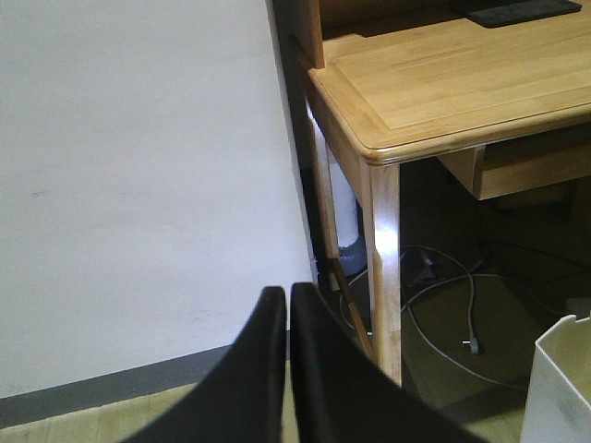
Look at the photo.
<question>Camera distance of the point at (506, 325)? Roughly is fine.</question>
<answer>about 47 inches</answer>
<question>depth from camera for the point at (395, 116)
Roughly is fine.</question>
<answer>about 23 inches</answer>
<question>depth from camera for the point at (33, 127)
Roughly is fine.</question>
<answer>about 29 inches</answer>
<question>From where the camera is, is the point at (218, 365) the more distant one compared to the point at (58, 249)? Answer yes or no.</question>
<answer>no</answer>
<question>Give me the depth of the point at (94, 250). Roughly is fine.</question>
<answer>about 35 inches</answer>
